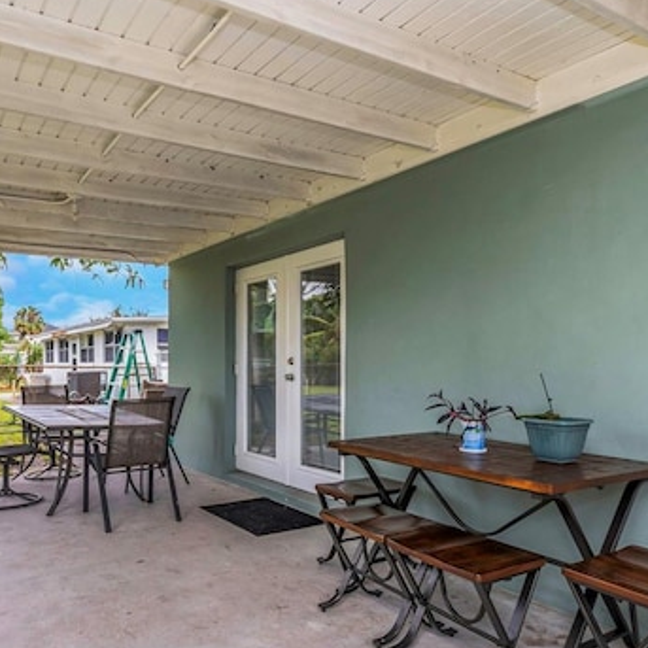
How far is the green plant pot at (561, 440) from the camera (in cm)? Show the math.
Endpoints: (522, 421), (592, 422)
Real size ~ 28.2 cm
Apparent size = sqrt((592 - 522)**2 + (422 - 421)**2) = 70 px
Focal length ~ 580 px
Depth = focal length * real size / apparent size = 580 * 28.2 / 70 = 233.7 cm
